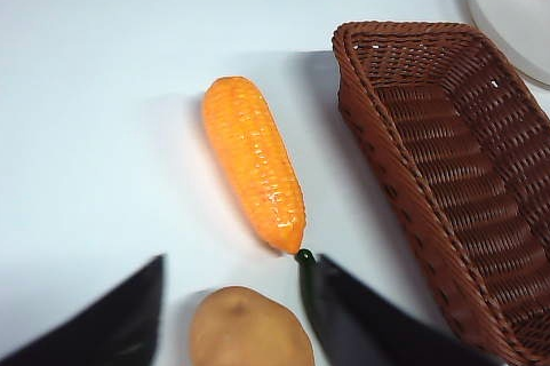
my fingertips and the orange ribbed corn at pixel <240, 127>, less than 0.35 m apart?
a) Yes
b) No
a
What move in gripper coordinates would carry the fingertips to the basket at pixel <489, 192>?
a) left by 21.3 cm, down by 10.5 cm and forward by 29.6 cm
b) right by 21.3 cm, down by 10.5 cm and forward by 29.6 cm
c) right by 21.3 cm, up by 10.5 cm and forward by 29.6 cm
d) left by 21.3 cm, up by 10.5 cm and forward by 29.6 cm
b
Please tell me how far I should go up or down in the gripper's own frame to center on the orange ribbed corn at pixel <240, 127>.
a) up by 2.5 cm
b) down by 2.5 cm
b
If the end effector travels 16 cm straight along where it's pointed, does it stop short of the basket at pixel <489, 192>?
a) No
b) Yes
b
